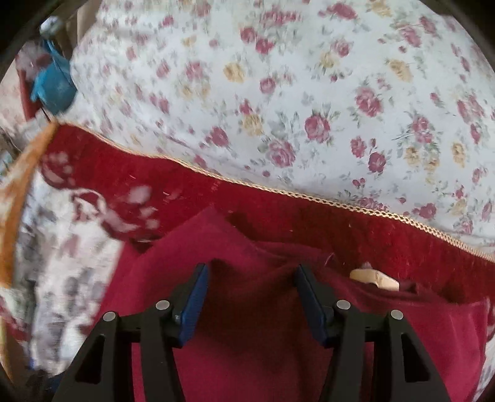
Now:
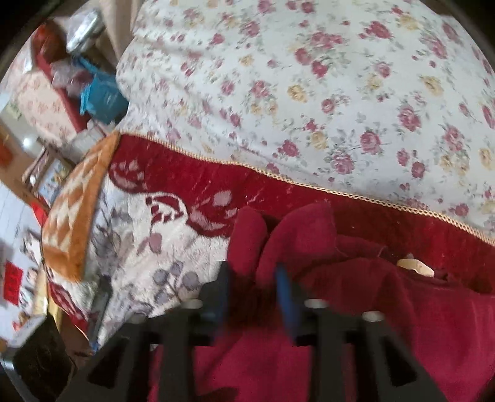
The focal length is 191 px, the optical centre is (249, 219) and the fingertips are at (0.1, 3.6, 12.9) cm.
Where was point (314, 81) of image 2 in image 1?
[256, 58]
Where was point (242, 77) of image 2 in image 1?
[180, 59]
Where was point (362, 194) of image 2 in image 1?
[305, 193]
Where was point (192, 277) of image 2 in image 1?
[99, 287]
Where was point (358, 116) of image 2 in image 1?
[304, 96]
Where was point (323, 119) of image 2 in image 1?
[260, 100]
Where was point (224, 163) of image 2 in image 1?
[149, 156]
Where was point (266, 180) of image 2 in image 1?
[191, 175]
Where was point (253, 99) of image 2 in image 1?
[186, 81]
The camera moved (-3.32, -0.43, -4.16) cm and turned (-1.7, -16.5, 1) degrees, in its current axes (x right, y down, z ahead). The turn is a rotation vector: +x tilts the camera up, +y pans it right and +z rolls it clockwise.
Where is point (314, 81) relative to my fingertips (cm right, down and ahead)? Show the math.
Match in image 1: (256, 58)
Lens distortion: too large to triangulate
Estimated depth ≈ 17.2 cm
Right of the camera ≈ 7.6 cm
Down from the camera ≈ -16.3 cm
From the fingertips = (right, down, depth) - fingertips = (7.6, -16.3, 17.2) - (0.1, 3.6, 12.9) = (7.5, -19.9, 4.3) cm
Between the fingers? no
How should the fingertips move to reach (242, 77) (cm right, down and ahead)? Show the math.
Match in image 1: (180, 59)
Lens distortion: too large to triangulate
Estimated depth ≈ 22.5 cm
Right of the camera ≈ -1.0 cm
Down from the camera ≈ -20.9 cm
From the fingertips = (right, down, depth) - fingertips = (-1.0, -20.9, 22.5) - (0.1, 3.6, 12.9) = (-1.1, -24.5, 9.6) cm
Between the fingers? no
